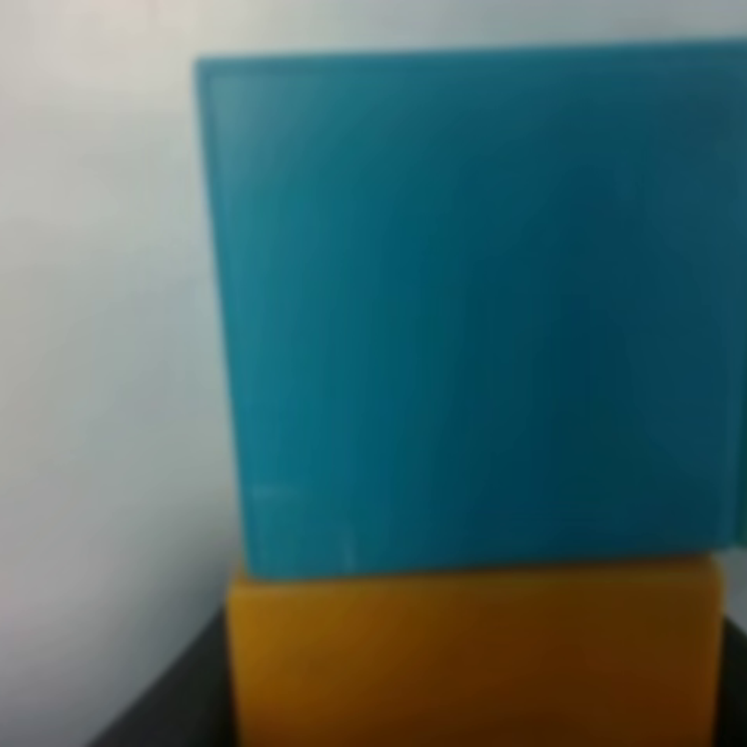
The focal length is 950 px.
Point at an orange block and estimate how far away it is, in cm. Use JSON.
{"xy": [475, 662], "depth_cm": 8.9}
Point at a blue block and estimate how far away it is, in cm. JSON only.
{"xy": [484, 310], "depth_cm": 8.0}
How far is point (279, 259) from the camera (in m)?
0.08
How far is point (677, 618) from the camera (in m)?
0.09
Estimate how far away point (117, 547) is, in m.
0.12
